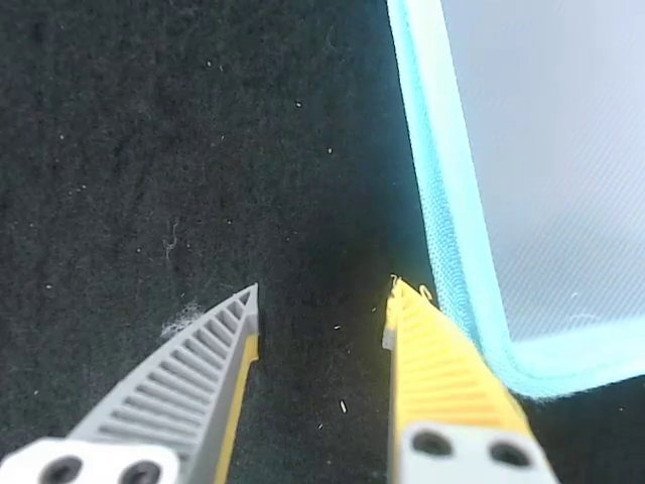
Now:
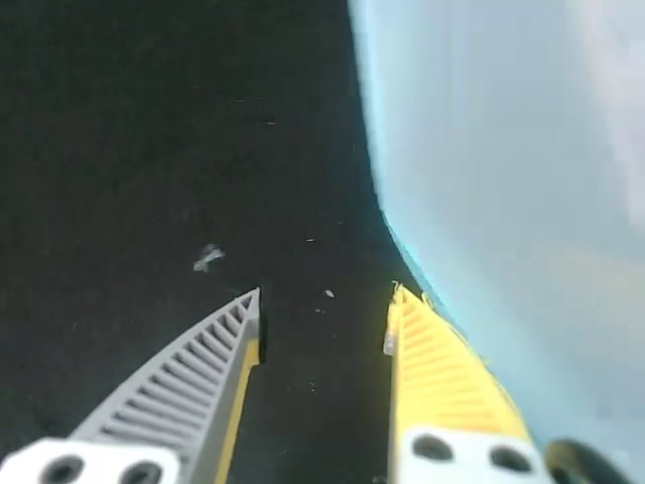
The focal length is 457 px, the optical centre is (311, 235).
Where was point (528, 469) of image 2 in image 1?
on the gripper
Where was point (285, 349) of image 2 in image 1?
[252, 462]
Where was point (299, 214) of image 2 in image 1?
[320, 275]
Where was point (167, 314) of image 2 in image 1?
[91, 376]
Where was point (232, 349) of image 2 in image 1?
on the gripper
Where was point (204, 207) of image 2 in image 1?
[184, 232]
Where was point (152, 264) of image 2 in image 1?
[85, 298]
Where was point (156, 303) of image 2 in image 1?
[78, 356]
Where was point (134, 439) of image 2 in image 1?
on the gripper
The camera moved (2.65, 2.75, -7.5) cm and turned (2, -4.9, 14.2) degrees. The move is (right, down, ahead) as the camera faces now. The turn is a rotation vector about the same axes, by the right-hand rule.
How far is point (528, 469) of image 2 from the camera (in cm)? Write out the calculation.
Match in image 1: it moves with the camera, so can't triangulate
Depth by eye ≈ 7.3 cm
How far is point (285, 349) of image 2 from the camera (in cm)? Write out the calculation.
Match in image 1: (252, 462)
Lens distortion: small
With the camera's turn undone = (252, 462) rotated by (-2, 4.9, -14.2) degrees = (351, 484)
Disparity in y = 484 - 349 = 135 px
Pixels from centre = 484 - 235 = 249 px
Depth = (focal length * move down - pixels from centre * move ahead) / disparity = (457 * 2.75 - 249 * (-7.5)) / 135 = (1256.75 - (-1867.5)) / 135 = 3124.25 / 135 = 23.1 cm
